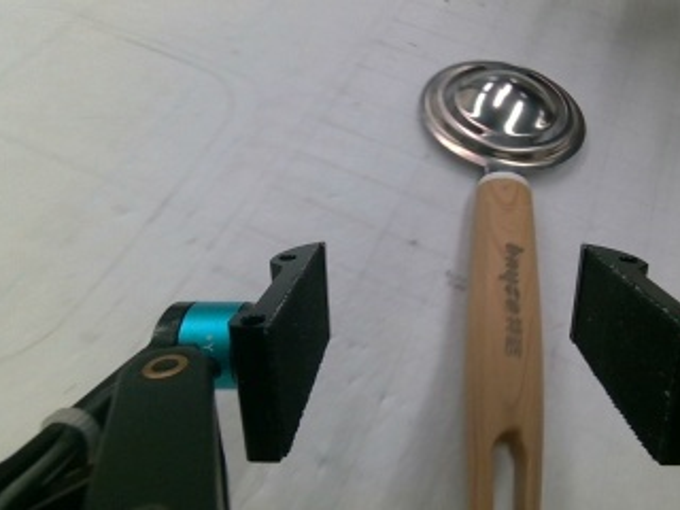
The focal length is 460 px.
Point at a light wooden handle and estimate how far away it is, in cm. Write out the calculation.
Pixel: (502, 358)
Edge pixels: (468, 341), (540, 341)
Apparent size = 540 - 468 = 72 px
Real size ≈ 2.1 cm
Distance from the camera = focal length × real size / apparent size = 460 × 2.1 / 72 = 13.4 cm
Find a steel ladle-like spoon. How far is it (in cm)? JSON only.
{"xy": [502, 117], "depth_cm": 20.1}
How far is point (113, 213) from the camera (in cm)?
17.1
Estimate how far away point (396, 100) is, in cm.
20.9
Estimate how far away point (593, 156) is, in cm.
20.3
